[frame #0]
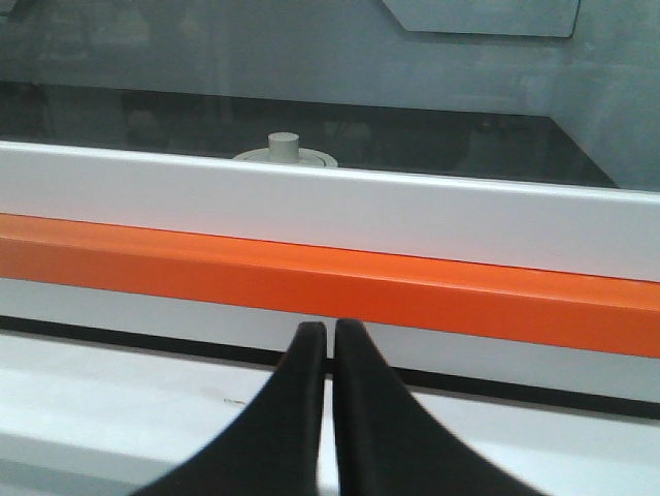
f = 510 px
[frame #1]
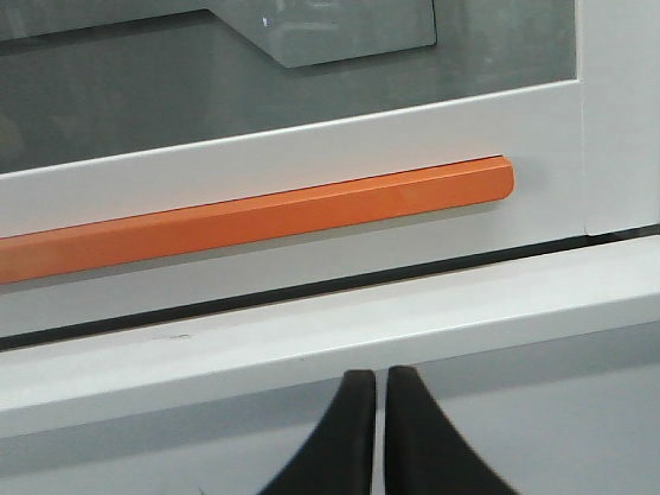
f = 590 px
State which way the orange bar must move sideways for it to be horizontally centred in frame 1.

right

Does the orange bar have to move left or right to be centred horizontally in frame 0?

left

